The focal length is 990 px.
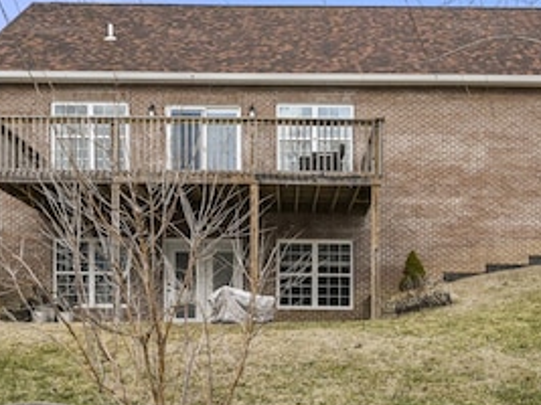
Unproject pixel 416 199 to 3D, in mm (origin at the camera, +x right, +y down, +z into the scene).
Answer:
(3093, -67, 20720)

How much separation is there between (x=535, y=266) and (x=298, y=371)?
902cm

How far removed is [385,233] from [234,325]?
4.68m

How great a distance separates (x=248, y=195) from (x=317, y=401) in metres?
6.76

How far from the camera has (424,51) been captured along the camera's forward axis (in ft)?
66.1

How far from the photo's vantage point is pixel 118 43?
850 inches

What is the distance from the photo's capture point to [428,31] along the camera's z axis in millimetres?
21933

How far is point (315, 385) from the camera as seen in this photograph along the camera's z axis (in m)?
12.4

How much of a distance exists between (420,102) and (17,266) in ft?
28.9

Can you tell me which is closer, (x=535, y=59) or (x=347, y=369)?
(x=347, y=369)

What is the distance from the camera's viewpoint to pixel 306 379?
499 inches

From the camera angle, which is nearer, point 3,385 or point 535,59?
point 3,385

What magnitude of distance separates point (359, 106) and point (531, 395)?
9946mm

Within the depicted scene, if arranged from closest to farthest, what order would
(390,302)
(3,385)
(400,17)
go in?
(3,385)
(390,302)
(400,17)

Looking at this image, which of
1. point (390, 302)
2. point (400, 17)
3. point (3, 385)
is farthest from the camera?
point (400, 17)

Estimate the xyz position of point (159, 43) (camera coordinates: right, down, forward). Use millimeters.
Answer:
(-2435, -3496, 21734)

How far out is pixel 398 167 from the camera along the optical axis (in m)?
20.7

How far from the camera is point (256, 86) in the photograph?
2054cm

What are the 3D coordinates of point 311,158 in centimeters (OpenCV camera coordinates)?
(77, -82, 1847)

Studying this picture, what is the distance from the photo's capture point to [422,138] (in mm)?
20718

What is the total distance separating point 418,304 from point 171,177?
308 inches

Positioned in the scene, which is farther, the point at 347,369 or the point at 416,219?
the point at 416,219

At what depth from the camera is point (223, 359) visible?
13.6 m
